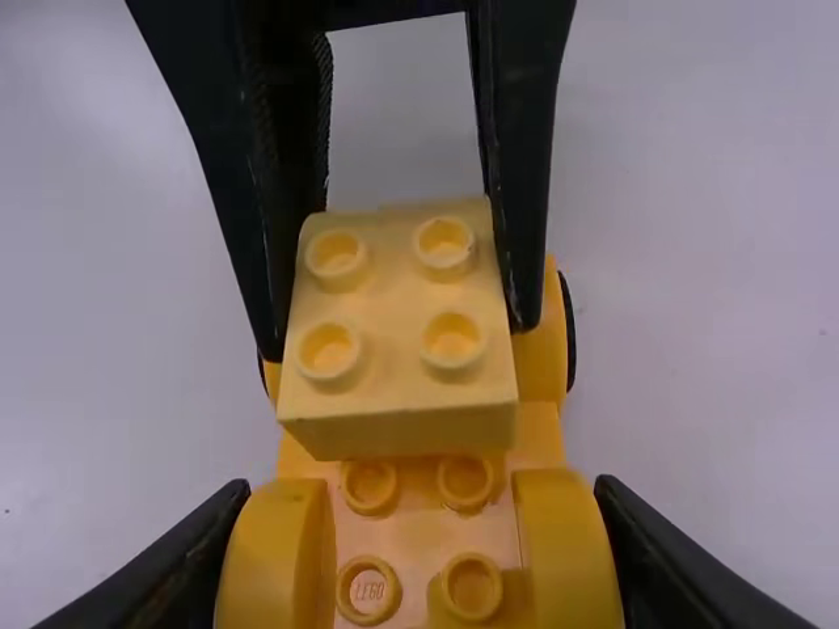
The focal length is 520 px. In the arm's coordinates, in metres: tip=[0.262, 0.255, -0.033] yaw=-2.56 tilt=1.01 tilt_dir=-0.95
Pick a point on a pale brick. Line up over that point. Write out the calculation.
Pale brick: at (400, 334)
Where the gripper would land: (424, 509)
Gap right in the picture ≈ -0.001 m
Gap up in the picture ≈ 0.017 m
Picture right, in the arm's axes = (cos(yaw), sin(yaw)) = (cos(-2.56), sin(-2.56)) = (-0.836, -0.549)
Picture up, in the arm's axes = (-sin(yaw), cos(yaw)) = (0.549, -0.836)
Move = gap right × picture right + gap up × picture up = -0.001 × (-0.836, -0.549) + 0.017 × (0.549, -0.836) = (0.010, -0.014) m
New position = tip + move = (0.262, 0.255) + (0.010, -0.014) = (0.272, 0.241) m
Distance to move = √(0.010² + (-0.014)²) = 0.017 m
Lined up before the move (within 0.02 m)? 0.017 < 0.02, so yes
